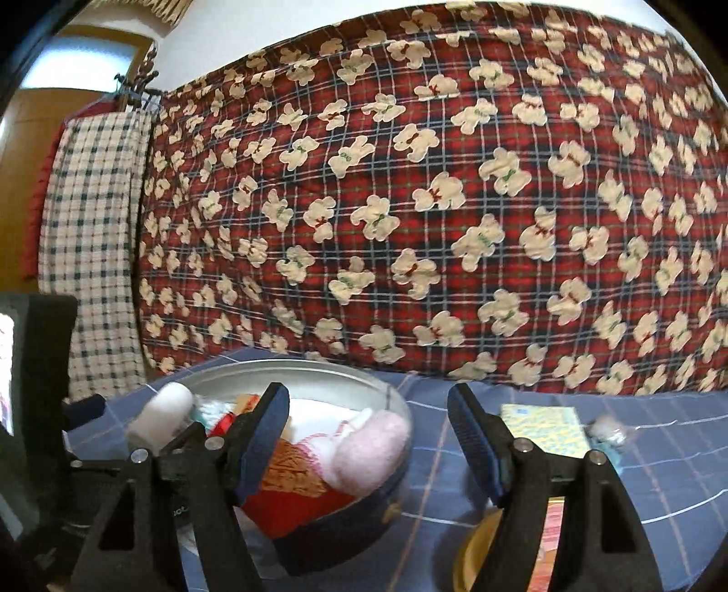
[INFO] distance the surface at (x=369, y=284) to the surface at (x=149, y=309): 73cm
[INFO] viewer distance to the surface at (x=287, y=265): 48cm
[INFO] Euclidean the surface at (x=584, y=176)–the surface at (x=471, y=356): 34cm
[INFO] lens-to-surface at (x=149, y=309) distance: 68cm
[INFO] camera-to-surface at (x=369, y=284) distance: 44cm
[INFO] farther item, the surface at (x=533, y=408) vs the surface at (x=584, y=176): the surface at (x=584, y=176)
